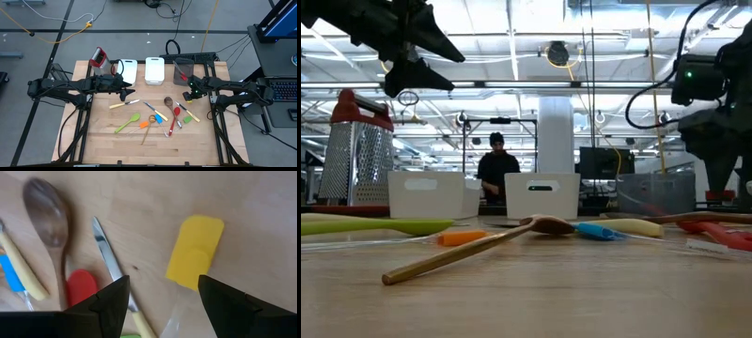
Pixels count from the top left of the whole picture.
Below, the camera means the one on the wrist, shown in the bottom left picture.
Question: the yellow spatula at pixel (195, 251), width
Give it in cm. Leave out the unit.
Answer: 3.2

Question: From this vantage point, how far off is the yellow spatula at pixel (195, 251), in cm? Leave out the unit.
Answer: 12.1

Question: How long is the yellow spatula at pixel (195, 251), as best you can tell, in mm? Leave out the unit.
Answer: 61

